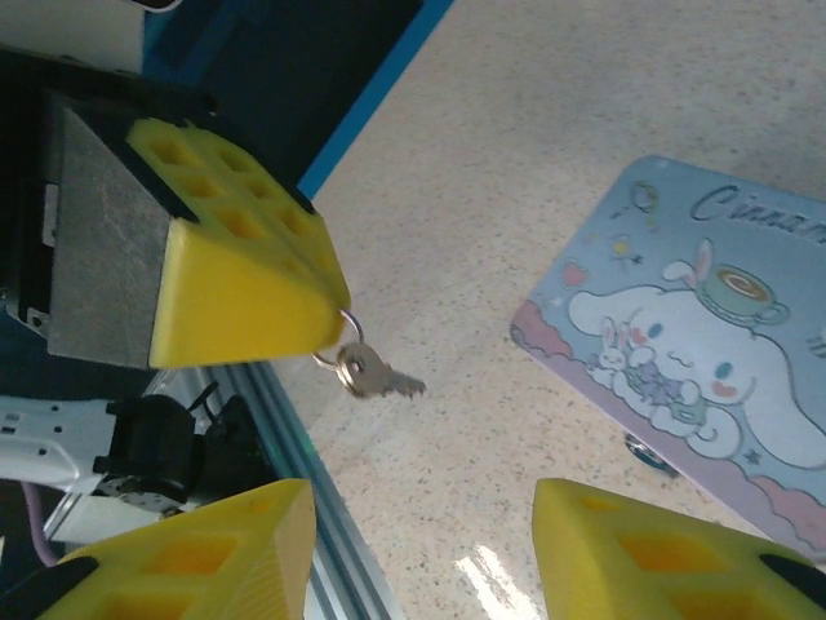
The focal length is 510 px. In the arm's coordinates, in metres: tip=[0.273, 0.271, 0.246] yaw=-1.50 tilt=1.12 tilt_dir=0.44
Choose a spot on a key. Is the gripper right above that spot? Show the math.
Key: pixel (374, 379)
Where the gripper would land: (703, 571)
Error right in the image ≈ -0.018 m
Error up in the image ≈ 0.031 m
Image right, in the arm's axes = (cos(yaw), sin(yaw)) = (cos(-1.50), sin(-1.50)) = (0.071, -0.997)
Image up, in the arm's axes = (-sin(yaw), cos(yaw)) = (0.997, 0.071)
Move = error right × image right + error up × image up = -0.018 × (0.071, -0.997) + 0.031 × (0.997, 0.071) = (0.030, 0.020) m
New position = tip + move = (0.273, 0.271) + (0.030, 0.020) = (0.303, 0.291) m
Distance to move = √(0.030² + 0.020²) = 0.036 m
Lined up (within 0.02 m)? 0.036 ≥ 0.02, so no
